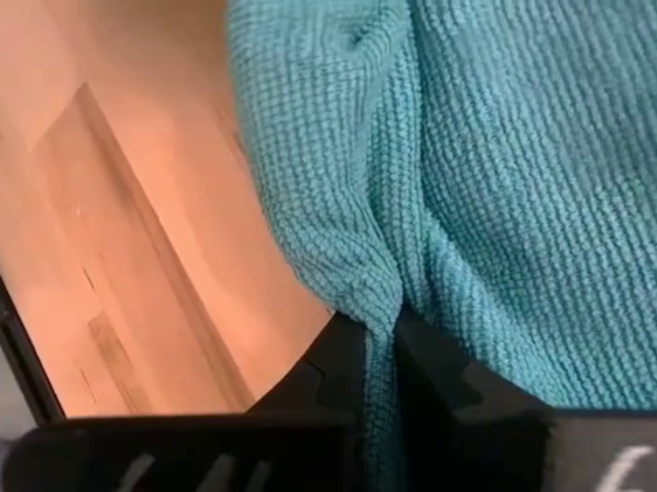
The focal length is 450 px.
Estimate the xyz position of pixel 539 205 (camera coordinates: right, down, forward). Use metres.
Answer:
(0.045, -0.009, 0.094)

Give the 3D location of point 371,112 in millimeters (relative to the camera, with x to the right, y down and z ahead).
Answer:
(10, -31, 103)

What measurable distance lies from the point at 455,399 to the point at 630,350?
55mm

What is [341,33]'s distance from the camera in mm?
100

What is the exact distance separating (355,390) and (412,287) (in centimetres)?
4.3

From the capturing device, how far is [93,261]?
161 mm

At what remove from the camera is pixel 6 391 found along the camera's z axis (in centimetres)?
19.5

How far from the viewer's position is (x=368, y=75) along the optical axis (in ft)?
0.325

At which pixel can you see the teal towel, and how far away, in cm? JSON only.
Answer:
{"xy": [378, 290], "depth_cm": 9.9}

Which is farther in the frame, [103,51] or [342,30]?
[103,51]

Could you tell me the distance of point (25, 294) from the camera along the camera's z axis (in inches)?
7.18

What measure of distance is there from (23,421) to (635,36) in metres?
0.250

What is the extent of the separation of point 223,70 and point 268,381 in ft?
0.300

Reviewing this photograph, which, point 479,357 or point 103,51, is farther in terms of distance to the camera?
point 103,51

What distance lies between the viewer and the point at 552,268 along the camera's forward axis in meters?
0.095

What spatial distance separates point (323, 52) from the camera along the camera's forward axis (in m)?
0.097

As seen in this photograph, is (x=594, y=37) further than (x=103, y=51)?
No

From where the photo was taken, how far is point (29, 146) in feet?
0.556
